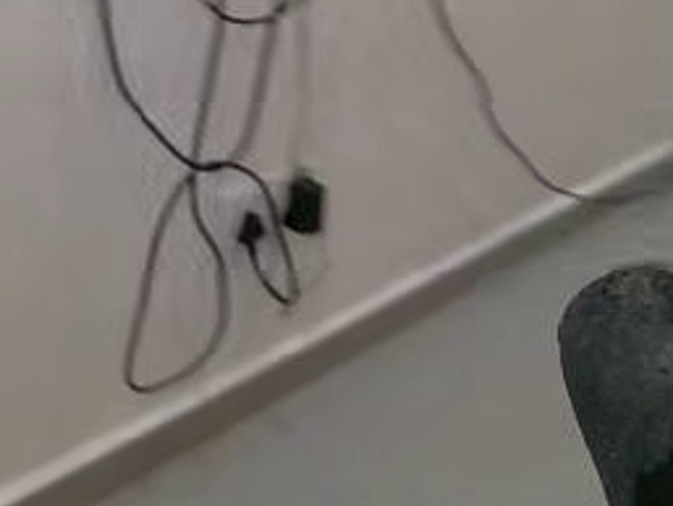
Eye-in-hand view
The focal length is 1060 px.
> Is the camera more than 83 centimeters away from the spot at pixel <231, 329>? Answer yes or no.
yes
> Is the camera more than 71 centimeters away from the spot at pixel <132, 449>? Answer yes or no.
yes
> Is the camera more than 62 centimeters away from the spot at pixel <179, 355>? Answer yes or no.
yes
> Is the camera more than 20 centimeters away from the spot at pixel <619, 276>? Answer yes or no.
no
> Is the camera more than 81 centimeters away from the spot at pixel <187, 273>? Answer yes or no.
yes
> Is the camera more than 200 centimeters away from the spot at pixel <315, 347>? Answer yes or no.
no
